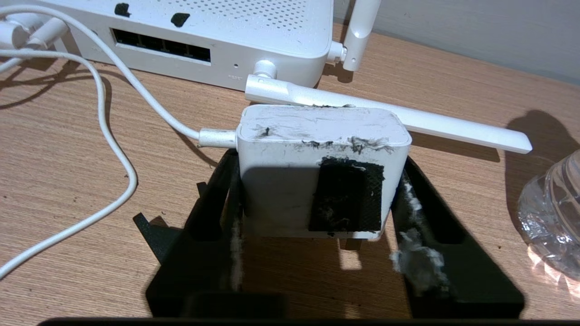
- If the camera pans right, will the flat antenna drift toward the middle of the frame? Return JSON.
- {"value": "yes"}
- For someone standing in front of the camera and facing it, is the flat antenna to their left or right? Return JSON.
- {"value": "left"}
- Advising a photographer using on-camera flash on two matching objects: which risks being overexposed, the flat antenna or the adapter? Return JSON.
- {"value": "the adapter"}
- In a re-render with exponential distance fog, which would show stronger contrast, the flat antenna or the adapter? Return JSON.
- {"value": "the adapter"}
